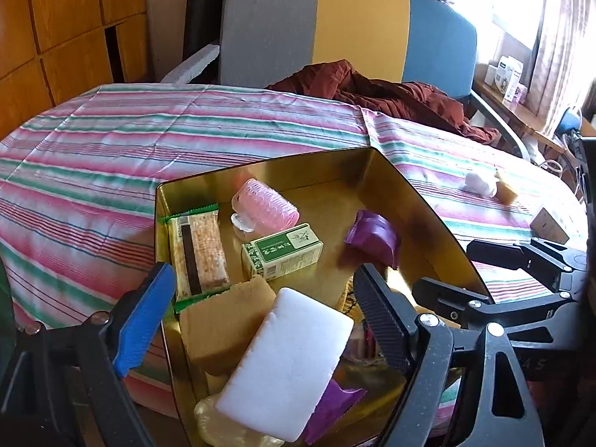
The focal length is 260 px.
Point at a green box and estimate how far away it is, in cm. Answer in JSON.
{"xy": [282, 252], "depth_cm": 23.1}
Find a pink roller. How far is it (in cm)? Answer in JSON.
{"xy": [265, 204], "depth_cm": 27.1}
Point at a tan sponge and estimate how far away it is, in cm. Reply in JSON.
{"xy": [218, 316], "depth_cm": 16.4}
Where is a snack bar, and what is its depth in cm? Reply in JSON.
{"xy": [199, 252], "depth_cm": 23.9}
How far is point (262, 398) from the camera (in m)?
0.118
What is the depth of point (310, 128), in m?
0.444
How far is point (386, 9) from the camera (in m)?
0.747
